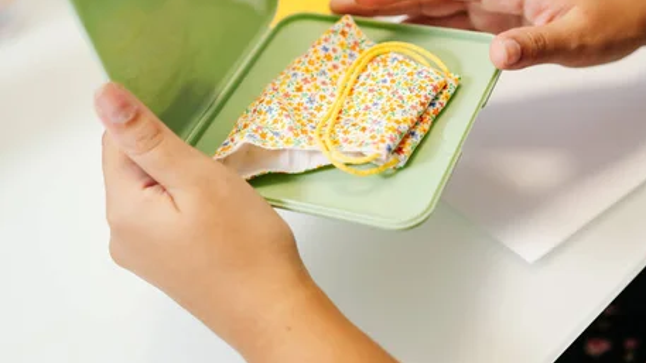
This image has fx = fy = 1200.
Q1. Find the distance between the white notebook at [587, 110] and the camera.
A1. 69.6 centimeters.

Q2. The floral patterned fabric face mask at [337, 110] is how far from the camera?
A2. 62.1 centimeters.

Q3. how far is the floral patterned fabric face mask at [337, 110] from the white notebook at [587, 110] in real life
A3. 15.9 centimeters.

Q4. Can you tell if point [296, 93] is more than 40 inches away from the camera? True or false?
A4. False.

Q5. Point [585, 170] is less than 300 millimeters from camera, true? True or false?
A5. False.

